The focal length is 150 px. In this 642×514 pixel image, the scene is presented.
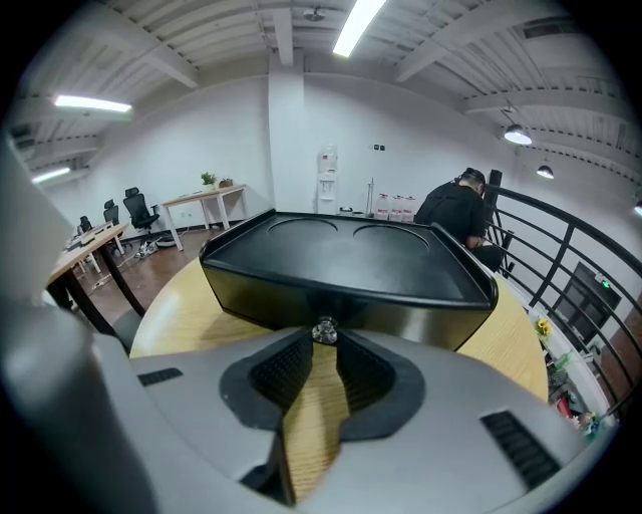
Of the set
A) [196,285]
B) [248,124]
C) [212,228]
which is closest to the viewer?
[196,285]

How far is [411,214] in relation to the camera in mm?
2720

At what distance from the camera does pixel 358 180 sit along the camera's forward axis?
2504 millimetres

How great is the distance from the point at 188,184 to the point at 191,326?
3.39 m

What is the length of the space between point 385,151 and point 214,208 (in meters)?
3.31

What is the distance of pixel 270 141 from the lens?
76.08 inches

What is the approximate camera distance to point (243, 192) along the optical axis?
240.5cm

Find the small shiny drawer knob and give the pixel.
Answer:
(323, 329)

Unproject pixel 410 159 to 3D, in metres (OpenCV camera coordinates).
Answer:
(1.675, -1.784, 2.355)

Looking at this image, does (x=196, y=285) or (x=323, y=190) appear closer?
(x=196, y=285)

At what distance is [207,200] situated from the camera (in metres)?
2.35

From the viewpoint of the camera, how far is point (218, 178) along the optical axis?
7.253ft

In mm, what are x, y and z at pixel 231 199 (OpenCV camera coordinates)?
(-1644, -984, 2427)

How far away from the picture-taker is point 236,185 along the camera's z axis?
2.33 meters

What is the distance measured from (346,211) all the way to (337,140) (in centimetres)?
122.3

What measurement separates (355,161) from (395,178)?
33.20 inches

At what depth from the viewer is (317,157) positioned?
2264mm

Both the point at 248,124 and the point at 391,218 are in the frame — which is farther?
the point at 391,218
